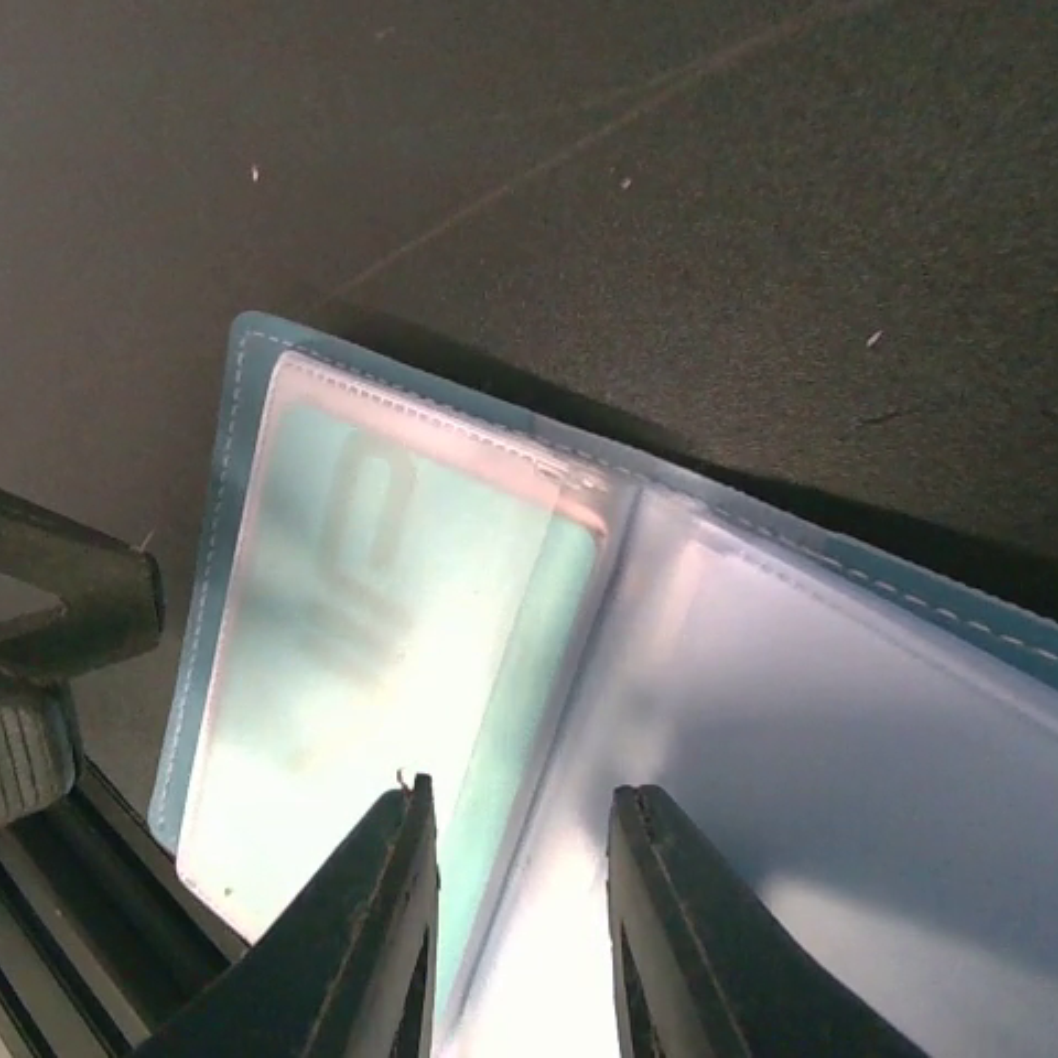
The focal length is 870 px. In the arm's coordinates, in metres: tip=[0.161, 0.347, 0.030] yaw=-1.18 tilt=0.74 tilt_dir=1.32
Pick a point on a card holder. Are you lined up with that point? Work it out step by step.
Card holder: at (466, 589)
Where the gripper would land if lowered vertically: (584, 799)
Gap right in the image ~ -0.017 m
Gap up in the image ~ 0.024 m
Image right, in the arm's axes = (cos(yaw), sin(yaw)) = (cos(-1.18), sin(-1.18)) = (0.381, -0.925)
Image up, in the arm's axes = (-sin(yaw), cos(yaw)) = (0.925, 0.381)
Move = gap right * image right + gap up * image up = -0.017 * (0.381, -0.925) + 0.024 * (0.925, 0.381) = (0.016, 0.025) m
New position = tip + move = (0.161, 0.347) + (0.016, 0.025) = (0.177, 0.372) m
Length of the move = sqrt(0.016**2 + 0.025**2) = 0.030 m
Lined up (within 0.02 m)? 0.030 >= 0.02, so no
